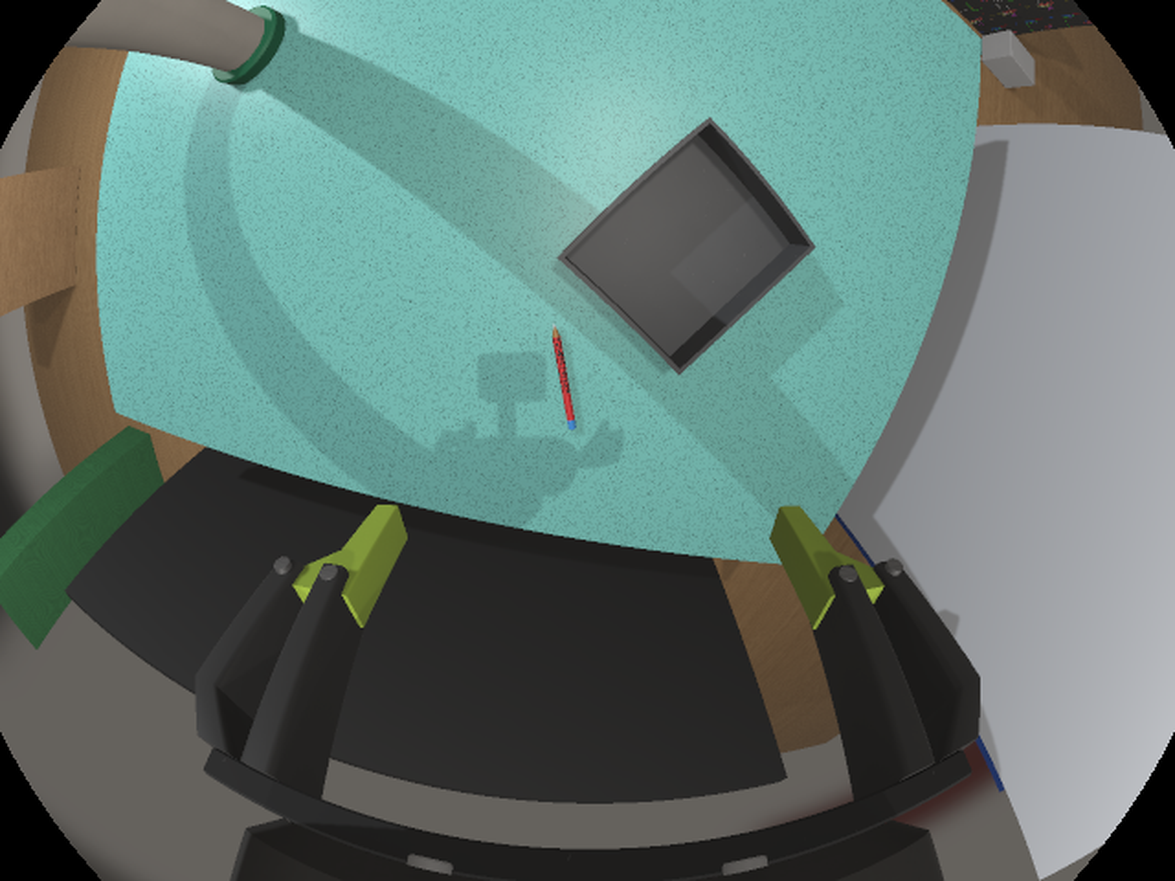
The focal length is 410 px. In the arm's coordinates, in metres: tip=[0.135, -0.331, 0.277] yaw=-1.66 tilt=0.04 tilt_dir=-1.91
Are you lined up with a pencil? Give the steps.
Pencil: at (564, 379)
Spot straight below the gripper: (576, 322)
Offset right in the picture ≈ -0.011 m
Offset up in the picture ≈ -0.048 m
Picture right, in the arm's axes = (cos(yaw), sin(yaw)) = (cos(-1.66), sin(-1.66)) = (-0.089, -0.996)
Picture up, in the arm's axes = (-sin(yaw), cos(yaw)) = (0.996, -0.089)
Move = offset right · picture right + offset up · picture up = -0.011 · (-0.089, -0.996) + (-0.048) · (0.996, -0.089) = (-0.047, 0.015) m
New position = tip + move = (0.135, -0.331) + (-0.047, 0.015) = (0.088, -0.316) m
Length of the move = √((-0.047)² + 0.015²) = 0.049 m
Lined up (within 0.02 m)? 0.049 ≥ 0.02, so no
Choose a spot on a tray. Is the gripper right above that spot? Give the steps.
Tray: at (689, 246)
Spot straight below the gripper: (576, 322)
Offset right in the picture ≈ 0.093 m
Offset up in the picture ≈ 0.068 m
Picture right, in the arm's axes = (cos(yaw), sin(yaw)) = (cos(-1.66), sin(-1.66)) = (-0.089, -0.996)
Picture up, in the arm's axes = (-sin(yaw), cos(yaw)) = (0.996, -0.089)
Move = offset right · picture right + offset up · picture up = 0.093 · (-0.089, -0.996) + 0.068 · (0.996, -0.089) = (0.059, -0.099) m
New position = tip + move = (0.135, -0.331) + (0.059, -0.099) = (0.194, -0.430) m
Length of the move = √(0.059² + (-0.099)²) = 0.115 m
Lined up (within 0.02 m)? 0.115 ≥ 0.02, so no
